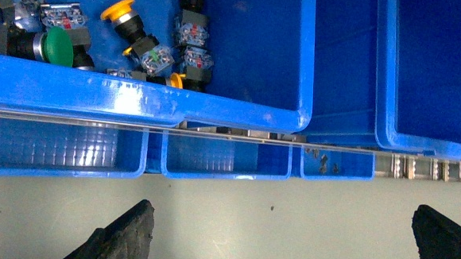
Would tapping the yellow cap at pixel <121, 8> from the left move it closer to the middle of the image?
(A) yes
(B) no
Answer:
A
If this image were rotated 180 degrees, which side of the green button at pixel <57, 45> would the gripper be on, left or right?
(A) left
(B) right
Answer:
A
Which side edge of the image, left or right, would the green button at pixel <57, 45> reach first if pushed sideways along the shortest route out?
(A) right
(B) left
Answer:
B
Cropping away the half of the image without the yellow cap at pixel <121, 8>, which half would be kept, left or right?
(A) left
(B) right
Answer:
A
